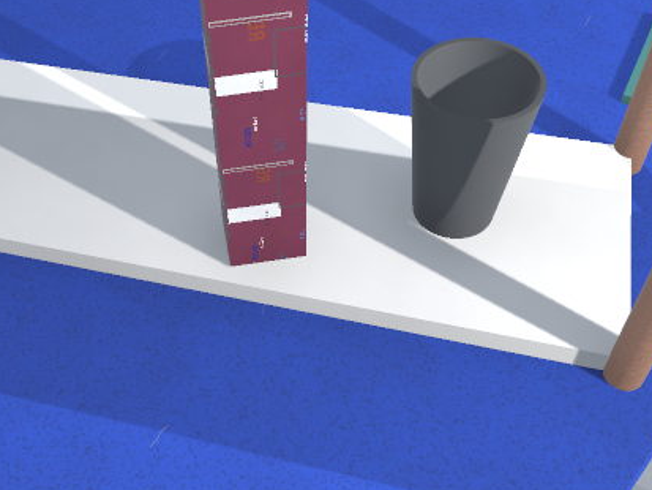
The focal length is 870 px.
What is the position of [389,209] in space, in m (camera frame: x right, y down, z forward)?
(0.038, -0.022, 0.541)

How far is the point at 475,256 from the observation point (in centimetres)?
51.9

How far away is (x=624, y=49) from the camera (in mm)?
664

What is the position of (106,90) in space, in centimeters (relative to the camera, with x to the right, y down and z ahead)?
(-15.6, -11.0, 60.8)

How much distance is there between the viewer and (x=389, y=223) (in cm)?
53.4

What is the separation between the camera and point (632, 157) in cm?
57.1

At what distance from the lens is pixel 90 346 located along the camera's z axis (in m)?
0.489

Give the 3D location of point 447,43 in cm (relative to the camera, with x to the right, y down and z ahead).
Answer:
(6.5, -10.9, 48.3)

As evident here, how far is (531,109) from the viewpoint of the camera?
0.450 m

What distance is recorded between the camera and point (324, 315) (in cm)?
50.7

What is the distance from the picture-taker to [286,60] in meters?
0.402

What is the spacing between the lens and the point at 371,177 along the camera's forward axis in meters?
0.558
